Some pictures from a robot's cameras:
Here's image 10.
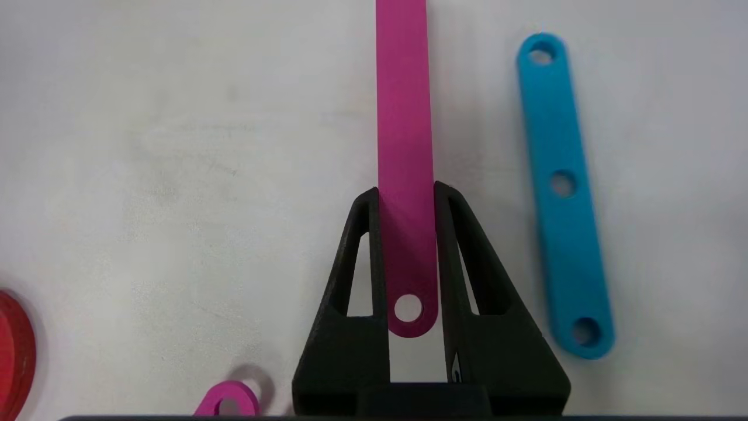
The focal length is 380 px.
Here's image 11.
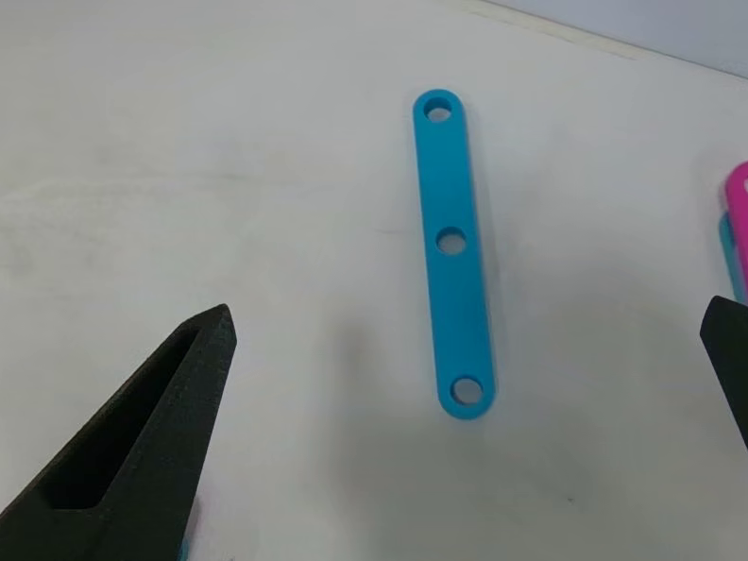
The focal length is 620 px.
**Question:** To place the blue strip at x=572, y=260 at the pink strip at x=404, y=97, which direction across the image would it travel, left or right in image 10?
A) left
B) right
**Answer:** A

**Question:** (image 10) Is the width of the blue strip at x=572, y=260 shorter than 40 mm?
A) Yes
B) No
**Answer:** A

